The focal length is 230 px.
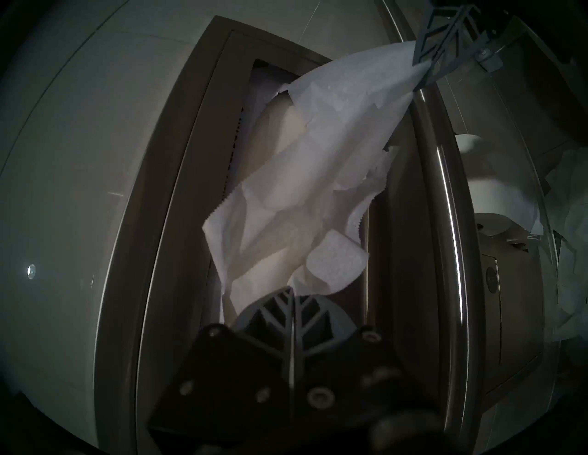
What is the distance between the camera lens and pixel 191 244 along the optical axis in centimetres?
14.2

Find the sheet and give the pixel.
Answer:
(318, 177)

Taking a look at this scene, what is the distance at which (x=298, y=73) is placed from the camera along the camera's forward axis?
227 mm

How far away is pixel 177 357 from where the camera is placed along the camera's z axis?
0.121 metres

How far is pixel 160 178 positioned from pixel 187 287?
7.7 cm

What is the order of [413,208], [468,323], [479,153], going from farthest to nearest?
[479,153]
[413,208]
[468,323]

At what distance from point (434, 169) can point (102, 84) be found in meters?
0.301

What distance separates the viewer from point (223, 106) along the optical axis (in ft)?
0.589

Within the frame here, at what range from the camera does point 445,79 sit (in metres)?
0.447

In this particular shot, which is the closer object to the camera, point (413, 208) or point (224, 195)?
point (224, 195)

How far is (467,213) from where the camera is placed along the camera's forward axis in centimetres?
17.1

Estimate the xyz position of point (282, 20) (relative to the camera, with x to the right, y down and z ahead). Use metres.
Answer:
(-0.015, -0.281, 0.258)

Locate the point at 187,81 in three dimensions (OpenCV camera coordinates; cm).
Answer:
(-9.1, -12.6, 17.2)

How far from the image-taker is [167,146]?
15.2cm

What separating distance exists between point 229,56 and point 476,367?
342mm

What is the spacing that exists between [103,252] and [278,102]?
0.671ft

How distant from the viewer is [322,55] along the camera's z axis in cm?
26.4

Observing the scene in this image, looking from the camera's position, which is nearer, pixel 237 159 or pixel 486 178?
pixel 237 159
